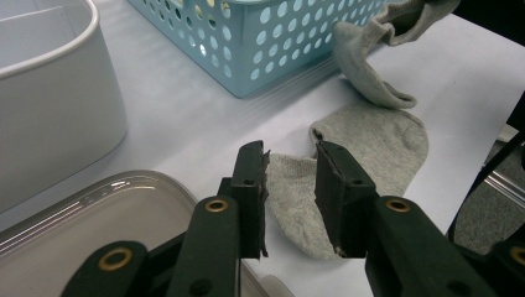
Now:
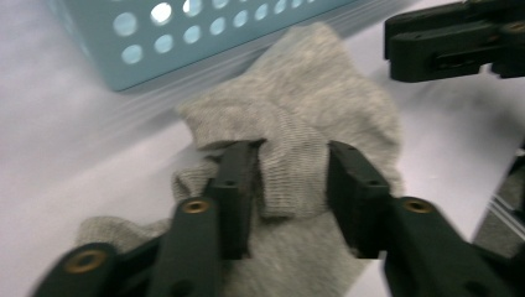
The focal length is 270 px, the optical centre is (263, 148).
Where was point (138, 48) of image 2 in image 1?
[258, 70]
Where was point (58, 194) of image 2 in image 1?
[227, 154]
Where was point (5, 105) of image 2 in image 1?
[184, 110]
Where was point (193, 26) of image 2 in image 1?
[284, 55]
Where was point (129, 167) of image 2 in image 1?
[259, 139]
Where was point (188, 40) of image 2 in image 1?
[280, 63]
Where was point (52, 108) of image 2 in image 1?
[207, 110]
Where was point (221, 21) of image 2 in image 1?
[297, 51]
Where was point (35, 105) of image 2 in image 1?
[198, 109]
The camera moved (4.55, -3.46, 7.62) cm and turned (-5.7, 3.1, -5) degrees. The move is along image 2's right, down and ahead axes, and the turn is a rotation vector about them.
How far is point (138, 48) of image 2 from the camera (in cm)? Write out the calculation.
In image 1: (258, 70)
Lens distortion: small
Without the rotation = (258, 70) rotated by (5.7, -3.1, 5) degrees = (251, 39)
Shift in x = 251 − 138 = 113 px
Pixels from centre = 251 − 263 = -12 px
Depth = (focal length × move right − pixels from centre × move ahead) / shift = (270 × 4.55 − (-12) × 7.62) / 113 = (1228.5 − (-91.44)) / 113 = 1319.94 / 113 = 11.7 cm
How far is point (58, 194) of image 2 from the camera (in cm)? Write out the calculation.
In image 1: (227, 154)
Lens distortion: small
Without the rotation = (227, 154) rotated by (5.7, -3.1, 5) degrees = (213, 123)
Shift in x = 213 − 58 = 155 px
Pixels from centre = 213 − 263 = -50 px
Depth = (focal length × move right − pixels from centre × move ahead) / shift = (270 × 4.55 − (-50) × 7.62) / 155 = (1228.5 − (-381)) / 155 = 1609.5 / 155 = 10.4 cm
